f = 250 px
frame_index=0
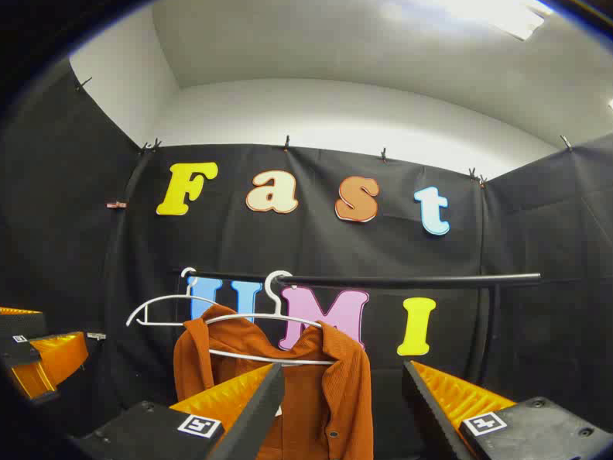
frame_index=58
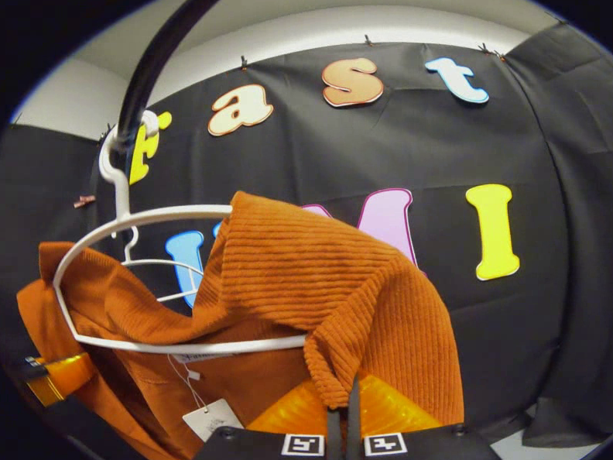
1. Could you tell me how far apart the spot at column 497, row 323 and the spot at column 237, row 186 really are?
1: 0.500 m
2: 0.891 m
2
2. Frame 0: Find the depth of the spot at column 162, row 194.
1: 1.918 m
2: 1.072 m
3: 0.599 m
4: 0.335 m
2
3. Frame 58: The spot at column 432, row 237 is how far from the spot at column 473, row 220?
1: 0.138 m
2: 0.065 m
1
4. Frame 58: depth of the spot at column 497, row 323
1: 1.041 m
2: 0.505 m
2
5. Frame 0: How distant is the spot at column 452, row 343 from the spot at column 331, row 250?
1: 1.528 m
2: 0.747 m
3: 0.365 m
2
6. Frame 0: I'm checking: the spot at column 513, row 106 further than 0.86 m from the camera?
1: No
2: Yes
2
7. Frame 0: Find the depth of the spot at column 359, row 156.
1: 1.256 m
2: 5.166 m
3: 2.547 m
1
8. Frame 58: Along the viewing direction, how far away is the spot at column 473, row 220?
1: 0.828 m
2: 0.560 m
2
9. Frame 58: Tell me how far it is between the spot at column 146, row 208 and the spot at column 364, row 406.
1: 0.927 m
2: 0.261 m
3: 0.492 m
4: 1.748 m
1
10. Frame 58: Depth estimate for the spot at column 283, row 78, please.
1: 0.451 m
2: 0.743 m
2
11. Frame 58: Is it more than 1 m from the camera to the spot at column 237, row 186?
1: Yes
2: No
2
